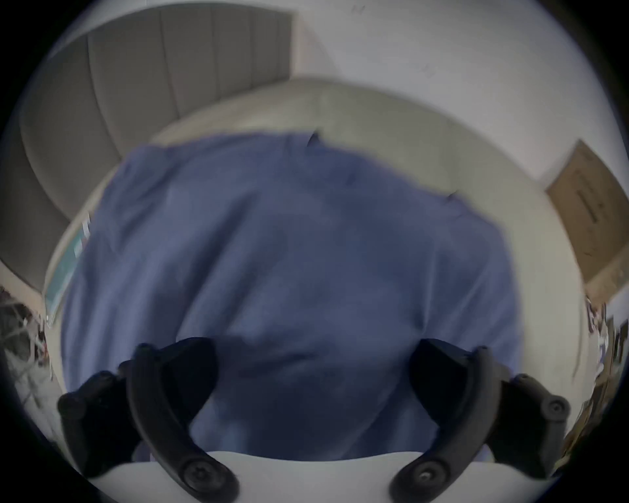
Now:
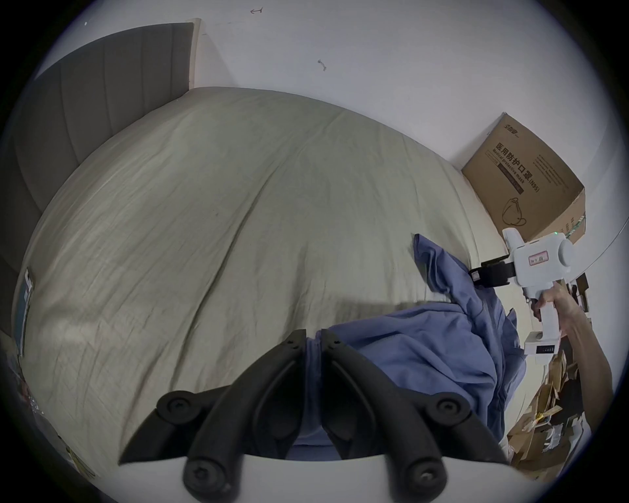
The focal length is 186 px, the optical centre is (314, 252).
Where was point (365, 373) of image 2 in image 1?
on the gripper
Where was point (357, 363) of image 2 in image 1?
on the gripper
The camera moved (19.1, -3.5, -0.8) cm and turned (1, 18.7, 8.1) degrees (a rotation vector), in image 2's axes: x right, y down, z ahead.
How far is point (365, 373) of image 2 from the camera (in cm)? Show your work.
Same point in image 1: it moves with the camera, so can't triangulate
Depth by eye ≈ 6.4 cm
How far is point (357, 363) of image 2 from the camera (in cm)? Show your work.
Same point in image 1: it moves with the camera, so can't triangulate
Depth by eye ≈ 7.1 cm
